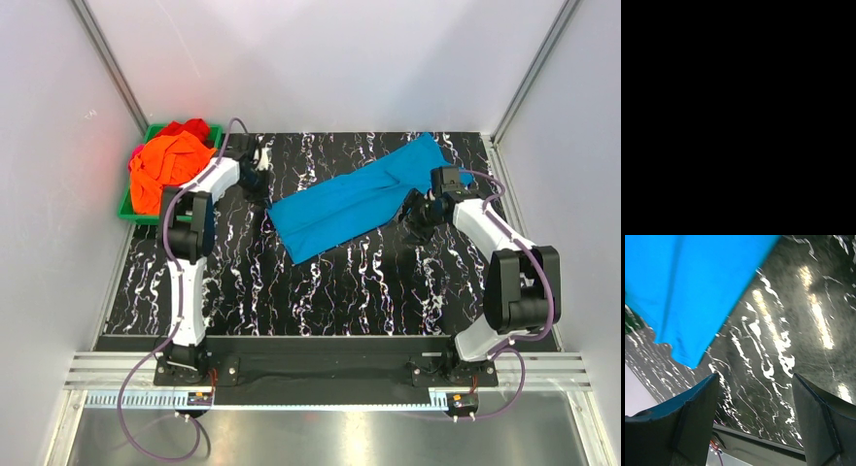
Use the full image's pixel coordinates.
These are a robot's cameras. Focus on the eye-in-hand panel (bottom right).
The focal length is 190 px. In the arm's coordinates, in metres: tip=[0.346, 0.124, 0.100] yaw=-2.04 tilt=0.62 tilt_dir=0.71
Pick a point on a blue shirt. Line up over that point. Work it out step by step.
Blue shirt: pixel (684, 283)
Spot straight below the gripper: (800, 328)
Gap right in the picture ≈ -0.169 m
Gap up in the picture ≈ 0.026 m
Picture right, in the arm's axes = (cos(yaw), sin(yaw)) = (cos(-2.04), sin(-2.04)) = (-0.452, -0.892)
Picture up, in the arm's axes = (-sin(yaw), cos(yaw)) = (0.892, -0.452)
Move = gap right * picture right + gap up * picture up = -0.169 * (-0.452, -0.892) + 0.026 * (0.892, -0.452) = (0.100, 0.139) m
New position = tip + move = (0.346, 0.124) + (0.100, 0.139) = (0.446, 0.263) m
Length of the move = sqrt(0.100^2 + 0.139^2) = 0.171 m
Lined up already (within 0.02 m)? 0.171 >= 0.02, so no
